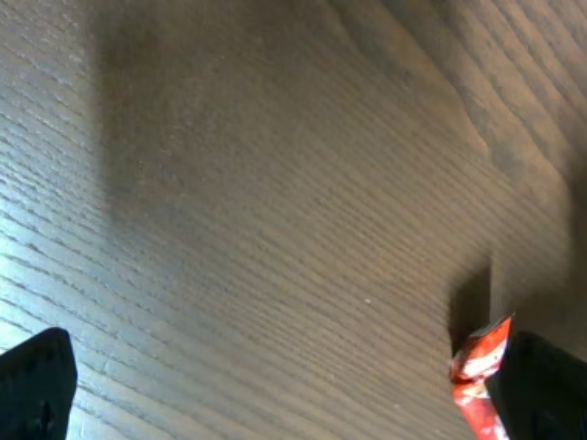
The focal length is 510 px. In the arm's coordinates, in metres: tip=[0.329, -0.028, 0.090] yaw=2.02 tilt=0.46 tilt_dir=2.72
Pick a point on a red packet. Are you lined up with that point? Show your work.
Red packet: pixel (477, 358)
Where the gripper would land: (186, 226)
Error right in the image ≈ 0.130 m
Error up in the image ≈ -0.069 m
Image right, in the arm's axes = (cos(yaw), sin(yaw)) = (cos(2.02), sin(2.02)) = (-0.434, 0.901)
Image up, in the arm's axes = (-sin(yaw), cos(yaw)) = (-0.901, -0.434)
Move = error right × image right + error up × image up = 0.130 × (-0.434, 0.901) + (-0.069) × (-0.901, -0.434) = (0.006, 0.147) m
Goal = tip + move = (0.329, -0.028) + (0.006, 0.147) = (0.335, 0.119) m
Distance to move = √(0.006² + 0.147²) = 0.147 m
Lined up (within 0.02 m)? 0.147 ≥ 0.02, so no
